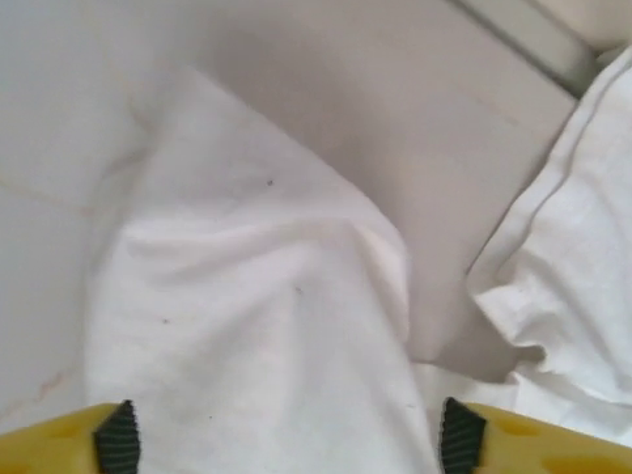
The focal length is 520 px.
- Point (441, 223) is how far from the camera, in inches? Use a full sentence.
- The z-distance from the camera to point (441, 223) is 9.3 in.
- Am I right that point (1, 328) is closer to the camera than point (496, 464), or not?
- No.
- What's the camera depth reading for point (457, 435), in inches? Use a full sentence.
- The camera is separated from point (457, 435) by 3.5 in.
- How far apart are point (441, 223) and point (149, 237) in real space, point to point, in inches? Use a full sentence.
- Point (149, 237) lies at a distance from point (441, 223) of about 5.0 in.
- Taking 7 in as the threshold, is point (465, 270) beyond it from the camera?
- Yes.
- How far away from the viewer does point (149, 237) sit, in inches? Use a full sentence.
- Point (149, 237) has a depth from the camera of 8.0 in.
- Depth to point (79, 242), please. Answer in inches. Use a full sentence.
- Point (79, 242) sits 7.7 in from the camera.
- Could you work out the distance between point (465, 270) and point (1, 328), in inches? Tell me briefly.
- Straight-line distance, point (465, 270) to point (1, 328): 7.7 in.
